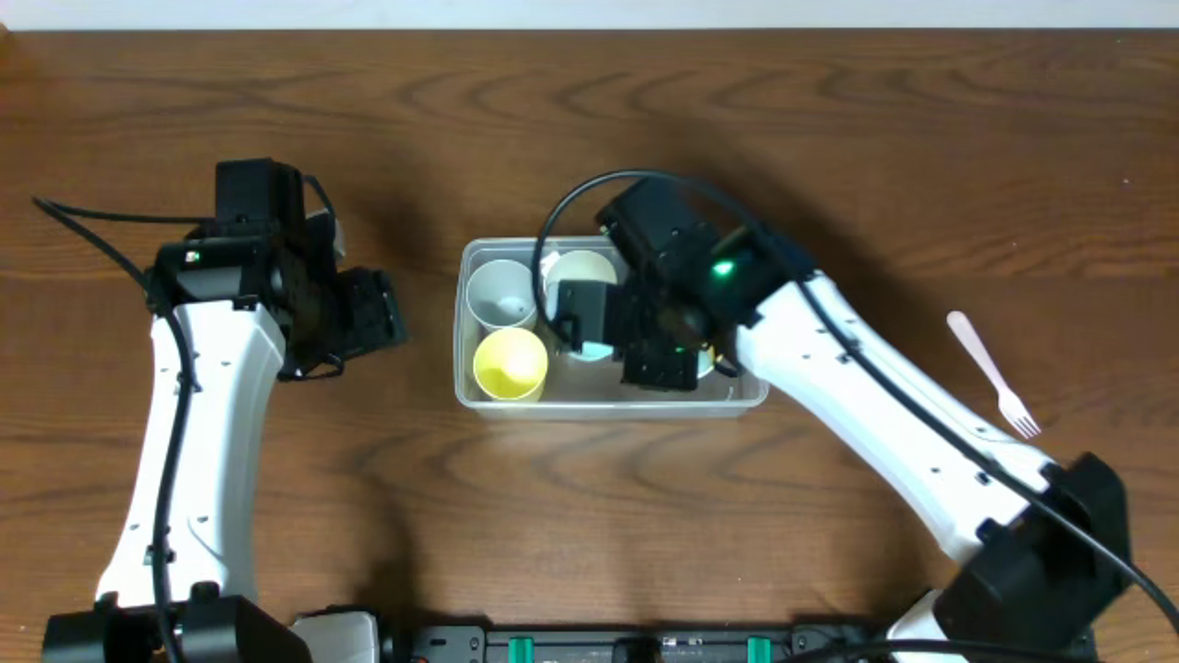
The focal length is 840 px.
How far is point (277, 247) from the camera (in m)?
0.539
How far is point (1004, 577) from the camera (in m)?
0.405
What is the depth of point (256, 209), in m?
0.579
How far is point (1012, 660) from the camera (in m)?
0.442
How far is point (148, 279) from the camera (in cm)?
52.3
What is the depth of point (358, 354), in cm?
69.9
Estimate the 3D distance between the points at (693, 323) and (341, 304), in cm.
30.2
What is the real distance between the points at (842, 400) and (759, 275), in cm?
9.4
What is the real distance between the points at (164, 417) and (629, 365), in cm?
34.8
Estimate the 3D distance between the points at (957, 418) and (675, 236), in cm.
22.0
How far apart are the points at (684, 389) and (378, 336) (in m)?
0.253
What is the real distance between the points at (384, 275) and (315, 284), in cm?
8.3
